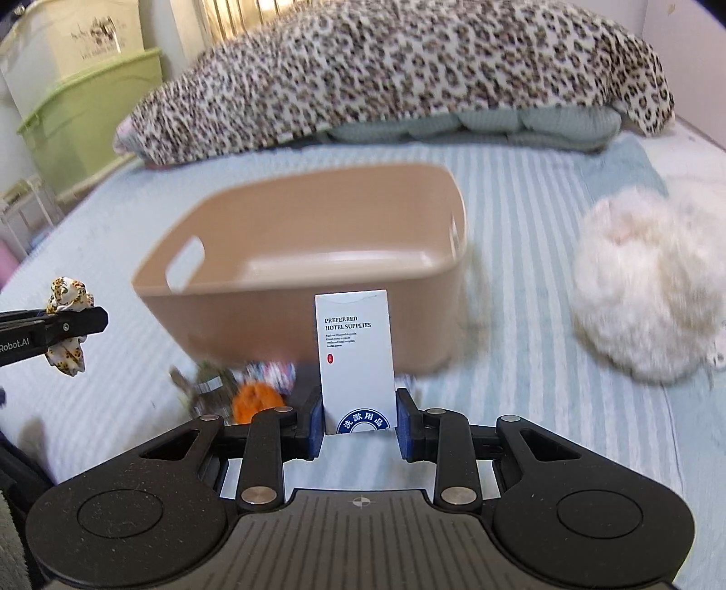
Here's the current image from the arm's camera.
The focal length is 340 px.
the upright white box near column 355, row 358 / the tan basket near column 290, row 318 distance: 121 millimeters.
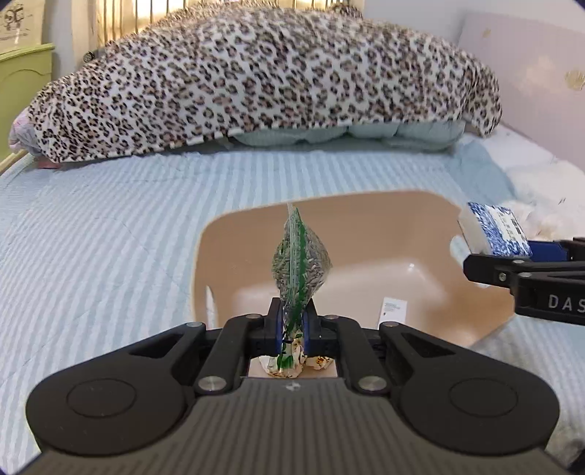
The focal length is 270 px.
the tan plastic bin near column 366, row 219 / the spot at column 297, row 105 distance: 375 millimeters.
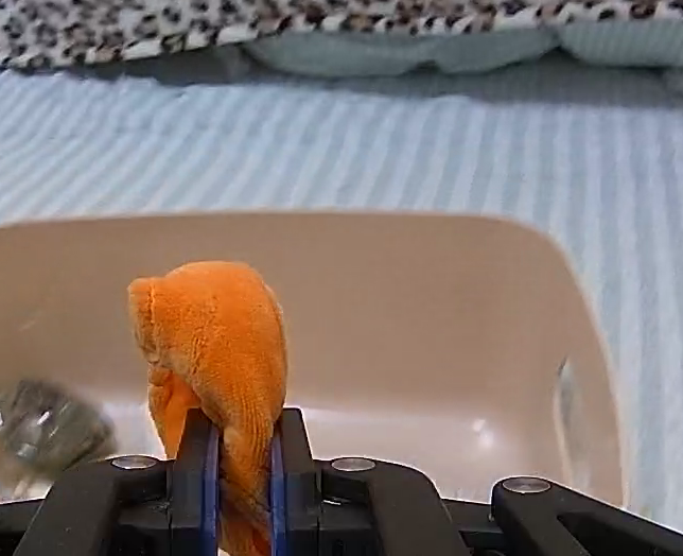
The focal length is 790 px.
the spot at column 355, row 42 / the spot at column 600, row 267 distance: 332 millimeters.
